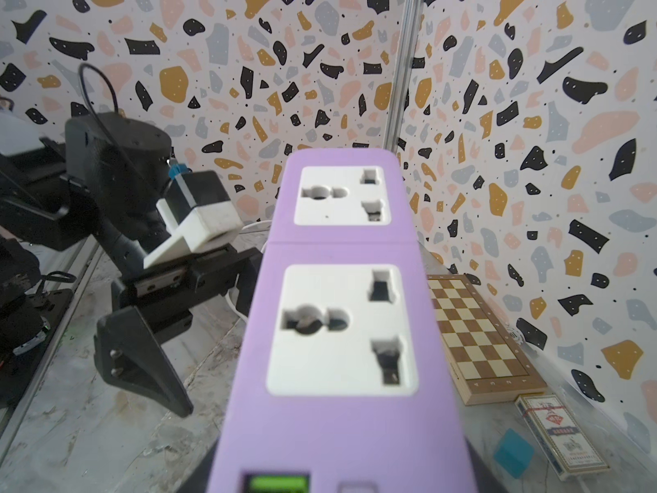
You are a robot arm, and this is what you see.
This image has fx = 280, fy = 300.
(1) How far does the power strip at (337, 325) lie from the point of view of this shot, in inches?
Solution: 2.7 inches
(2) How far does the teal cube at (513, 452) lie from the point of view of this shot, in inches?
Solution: 12.3 inches
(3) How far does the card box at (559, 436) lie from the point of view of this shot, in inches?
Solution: 13.3 inches
